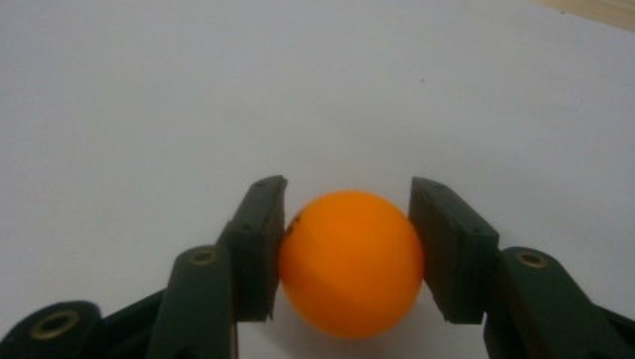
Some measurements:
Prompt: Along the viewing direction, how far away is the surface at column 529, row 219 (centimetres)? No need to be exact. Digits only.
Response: 14

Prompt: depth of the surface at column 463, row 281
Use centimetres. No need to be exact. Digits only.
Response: 7

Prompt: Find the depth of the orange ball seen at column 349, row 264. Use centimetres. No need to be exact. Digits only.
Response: 7

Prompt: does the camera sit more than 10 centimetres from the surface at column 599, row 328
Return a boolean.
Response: false

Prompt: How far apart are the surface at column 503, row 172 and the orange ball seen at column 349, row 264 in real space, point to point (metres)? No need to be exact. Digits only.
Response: 0.12

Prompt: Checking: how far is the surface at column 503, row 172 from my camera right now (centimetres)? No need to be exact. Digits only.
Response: 15

